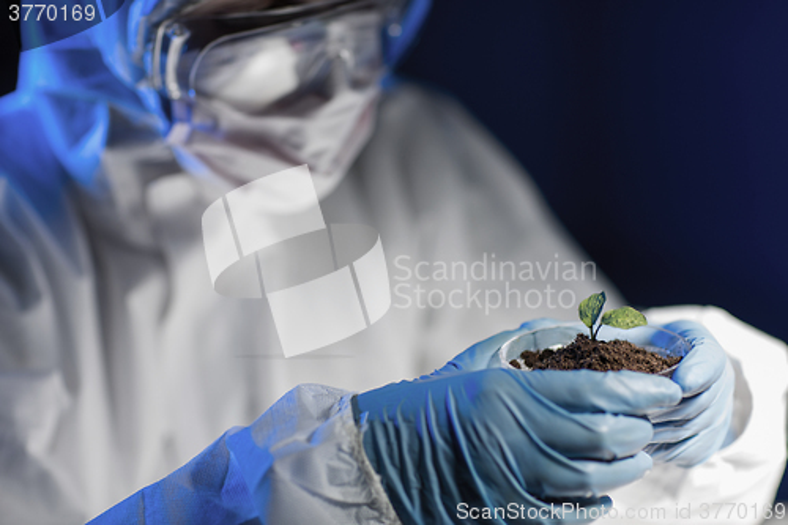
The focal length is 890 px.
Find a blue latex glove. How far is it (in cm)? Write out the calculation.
Location: (697, 404)
Edge pixels: (683, 465), (709, 333)
Size in pixels = sqrt((709 - 683)^2 + (465 - 333)^2) = 135 px
True size ≈ 7.5 cm
Distance = focal length * true size / size in pixels = 890 * 7.5 / 135 = 49.4 cm
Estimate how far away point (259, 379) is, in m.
0.639
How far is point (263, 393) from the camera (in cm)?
63.8
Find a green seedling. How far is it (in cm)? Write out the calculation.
Location: (610, 317)
Edge pixels: (577, 309), (645, 320)
Size in pixels = sqrt((645 - 577)^2 + (320 - 309)^2) = 69 px
True size ≈ 3.5 cm
Distance = focal length * true size / size in pixels = 890 * 3.5 / 69 = 45.1 cm
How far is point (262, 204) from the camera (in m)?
0.648
